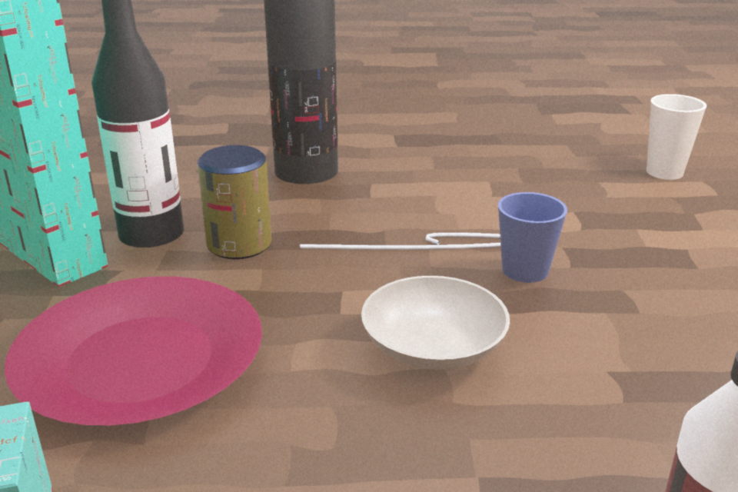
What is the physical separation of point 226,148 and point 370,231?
194 mm

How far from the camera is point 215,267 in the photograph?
0.872 meters

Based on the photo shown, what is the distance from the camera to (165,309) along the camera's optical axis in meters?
0.787

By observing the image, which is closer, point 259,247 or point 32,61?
point 32,61

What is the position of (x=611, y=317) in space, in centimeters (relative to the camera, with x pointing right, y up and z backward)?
(24.0, -7.1, -78.7)

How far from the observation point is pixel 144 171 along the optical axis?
866mm

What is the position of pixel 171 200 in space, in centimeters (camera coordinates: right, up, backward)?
(-22.4, 5.2, -90.3)

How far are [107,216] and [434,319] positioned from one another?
1.472 feet

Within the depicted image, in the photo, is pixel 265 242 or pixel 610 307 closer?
pixel 610 307

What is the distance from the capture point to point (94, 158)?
44.72 inches

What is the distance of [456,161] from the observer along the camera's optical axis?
3.705 ft

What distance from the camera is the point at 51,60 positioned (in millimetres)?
747

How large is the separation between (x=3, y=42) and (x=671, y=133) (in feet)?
2.599

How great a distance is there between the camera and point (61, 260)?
0.827 meters

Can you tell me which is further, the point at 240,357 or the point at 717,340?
the point at 717,340

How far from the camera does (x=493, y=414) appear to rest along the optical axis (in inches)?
26.10

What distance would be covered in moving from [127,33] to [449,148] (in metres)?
0.514
